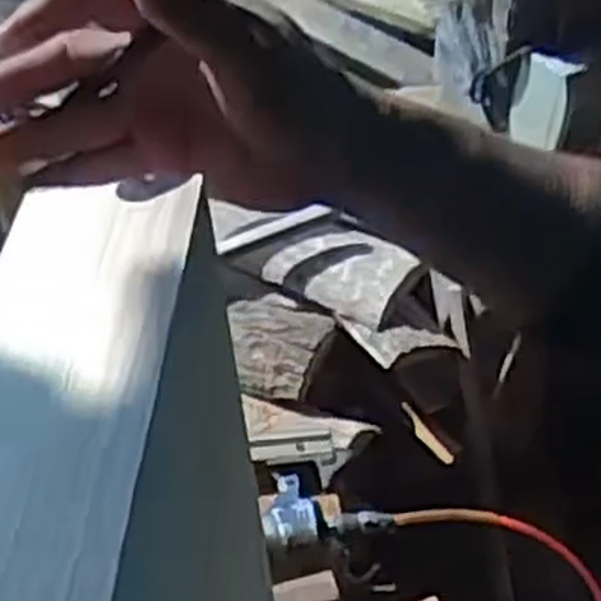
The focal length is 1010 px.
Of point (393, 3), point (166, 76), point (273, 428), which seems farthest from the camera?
point (393, 3)

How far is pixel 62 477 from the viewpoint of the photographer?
28.4 cm

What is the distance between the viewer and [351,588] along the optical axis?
3.595 ft

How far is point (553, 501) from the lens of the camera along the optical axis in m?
1.338

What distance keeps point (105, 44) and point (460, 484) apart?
100.1 cm

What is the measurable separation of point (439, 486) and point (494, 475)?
77 millimetres

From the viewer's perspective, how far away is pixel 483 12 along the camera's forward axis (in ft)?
3.440

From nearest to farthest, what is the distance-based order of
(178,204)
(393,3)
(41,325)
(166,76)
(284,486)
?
(41,325)
(178,204)
(166,76)
(284,486)
(393,3)

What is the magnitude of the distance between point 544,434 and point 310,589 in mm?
611

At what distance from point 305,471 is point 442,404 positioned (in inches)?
16.19

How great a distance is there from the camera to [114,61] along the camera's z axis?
1.346ft

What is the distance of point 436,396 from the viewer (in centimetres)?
125.8

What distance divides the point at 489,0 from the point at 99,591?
2.955ft

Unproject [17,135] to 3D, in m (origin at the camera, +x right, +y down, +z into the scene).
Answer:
(-0.120, -0.069, 0.426)

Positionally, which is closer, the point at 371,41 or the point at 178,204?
the point at 178,204

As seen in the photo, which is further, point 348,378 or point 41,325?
point 348,378

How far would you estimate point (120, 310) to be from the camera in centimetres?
34.0

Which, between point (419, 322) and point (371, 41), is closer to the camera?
point (419, 322)

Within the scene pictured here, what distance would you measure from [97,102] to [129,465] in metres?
0.195

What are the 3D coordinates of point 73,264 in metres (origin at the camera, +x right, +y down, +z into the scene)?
(-0.081, -0.013, 0.358)

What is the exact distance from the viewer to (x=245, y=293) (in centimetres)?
128.3

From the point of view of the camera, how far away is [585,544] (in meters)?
1.352

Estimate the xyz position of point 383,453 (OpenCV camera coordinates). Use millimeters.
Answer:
(103, 191, 1263)
